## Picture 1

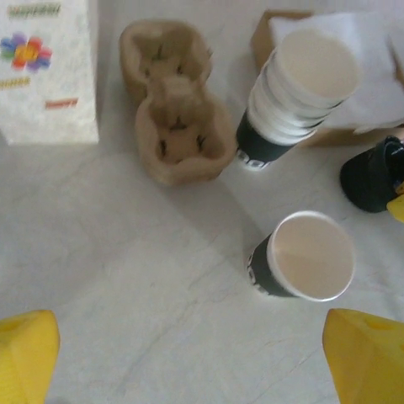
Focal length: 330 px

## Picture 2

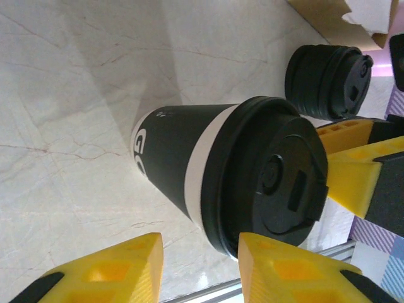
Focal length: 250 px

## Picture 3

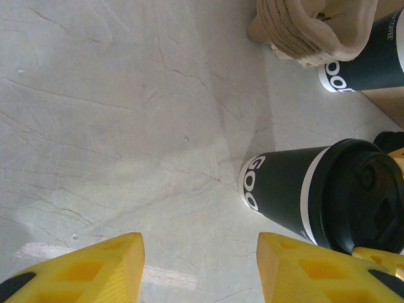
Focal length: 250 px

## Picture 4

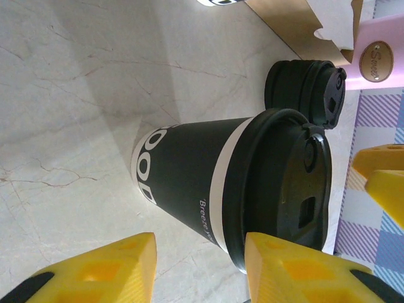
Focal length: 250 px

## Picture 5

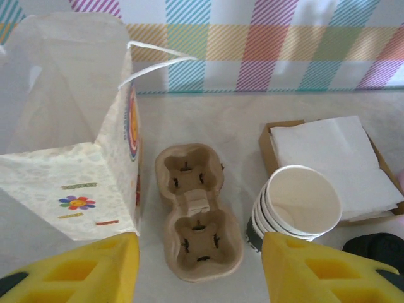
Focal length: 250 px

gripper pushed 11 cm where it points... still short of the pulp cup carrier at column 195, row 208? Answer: Yes
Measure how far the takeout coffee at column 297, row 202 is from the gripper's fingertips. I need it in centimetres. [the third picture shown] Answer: It's 10.8 cm.
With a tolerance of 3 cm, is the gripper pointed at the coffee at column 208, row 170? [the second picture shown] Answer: Yes
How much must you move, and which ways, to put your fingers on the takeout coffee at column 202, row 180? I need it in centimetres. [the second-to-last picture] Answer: It's 0.1 cm right, 0.8 cm up and 3.3 cm forward.
